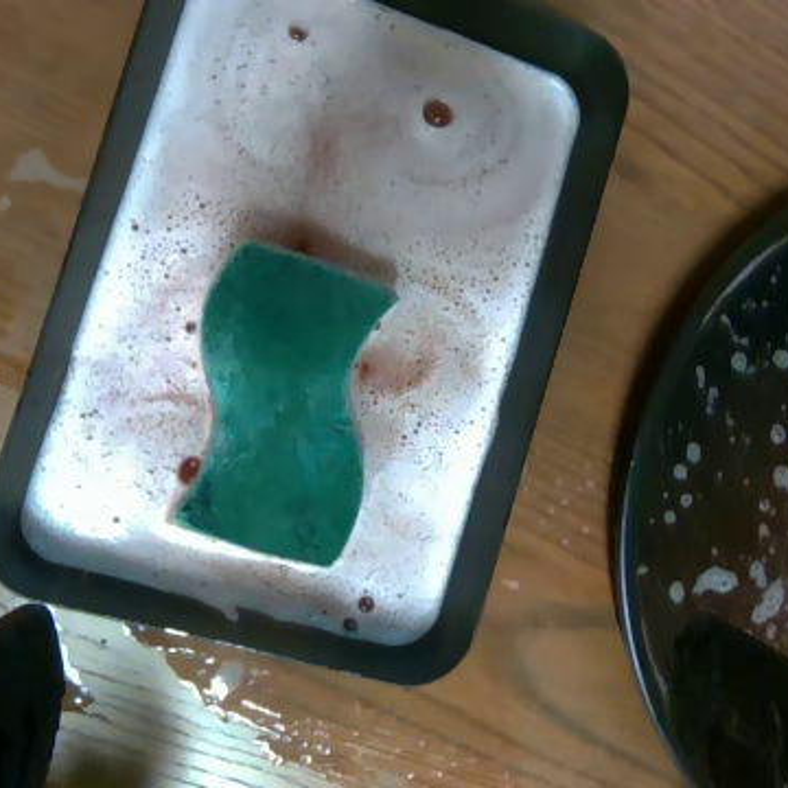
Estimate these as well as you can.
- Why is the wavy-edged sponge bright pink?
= The sponge isn't pink; it is green.
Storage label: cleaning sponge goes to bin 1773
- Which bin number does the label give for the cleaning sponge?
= The label says the cleaning sponge goes to bin 1773.
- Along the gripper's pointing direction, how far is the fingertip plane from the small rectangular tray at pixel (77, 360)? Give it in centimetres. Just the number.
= 18.3
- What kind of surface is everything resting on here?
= Everything is resting on a wood-grain surface that is wet in places.
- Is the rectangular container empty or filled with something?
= Filled with foamy liquid
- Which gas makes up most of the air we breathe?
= Nitrogen
